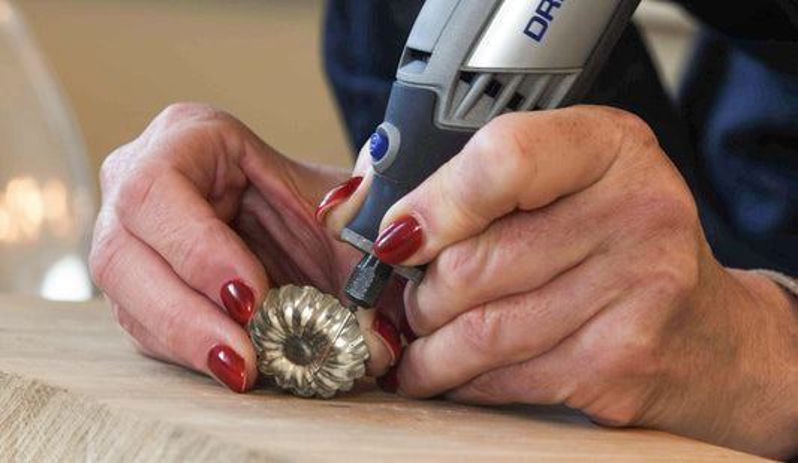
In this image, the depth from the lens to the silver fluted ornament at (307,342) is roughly thirty-nine centimetres.
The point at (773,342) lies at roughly forty-two centimetres from the camera.
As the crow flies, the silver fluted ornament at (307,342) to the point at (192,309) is four centimetres.
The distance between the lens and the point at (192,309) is forty centimetres.
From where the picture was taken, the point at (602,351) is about thirty-eight centimetres away.
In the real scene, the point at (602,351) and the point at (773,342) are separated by seven centimetres, point to point.
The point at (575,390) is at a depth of thirty-nine centimetres.
